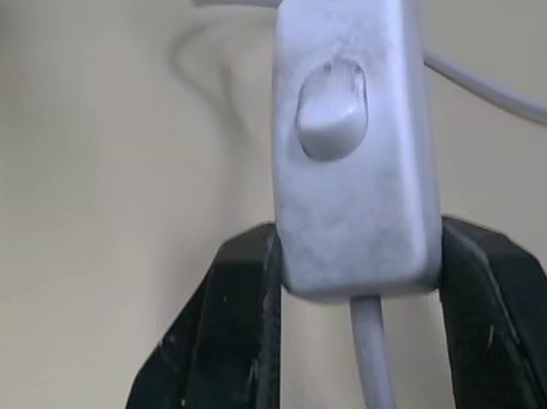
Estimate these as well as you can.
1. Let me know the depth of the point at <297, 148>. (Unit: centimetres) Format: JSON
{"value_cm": 9.4}
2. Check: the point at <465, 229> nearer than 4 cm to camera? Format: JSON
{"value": false}
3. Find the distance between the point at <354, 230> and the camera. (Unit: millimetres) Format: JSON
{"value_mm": 87}
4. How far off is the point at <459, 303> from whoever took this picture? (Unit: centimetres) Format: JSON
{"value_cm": 8.2}
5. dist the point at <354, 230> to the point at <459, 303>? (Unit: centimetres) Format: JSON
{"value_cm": 1.7}
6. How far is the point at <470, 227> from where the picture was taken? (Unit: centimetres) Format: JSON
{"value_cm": 9.0}
